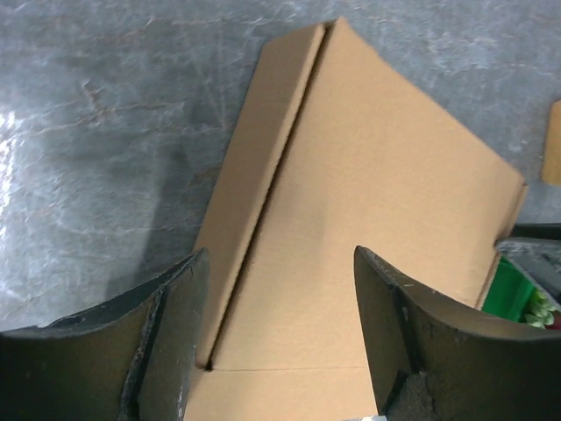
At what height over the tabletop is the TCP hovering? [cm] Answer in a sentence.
I'd estimate 8.7 centimeters.
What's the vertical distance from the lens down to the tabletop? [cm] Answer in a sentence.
It's 20.5 centimeters up.
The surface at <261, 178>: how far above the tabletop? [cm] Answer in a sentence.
It's 5.7 centimeters up.
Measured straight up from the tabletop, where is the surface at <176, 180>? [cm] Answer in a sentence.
Its height is 0.0 centimeters.
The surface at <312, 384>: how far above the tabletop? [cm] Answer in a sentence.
Its height is 6.1 centimeters.
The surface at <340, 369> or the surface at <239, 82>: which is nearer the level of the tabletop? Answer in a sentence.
It's the surface at <239, 82>.
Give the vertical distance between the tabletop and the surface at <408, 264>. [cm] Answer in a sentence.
It's 6.1 centimeters up.
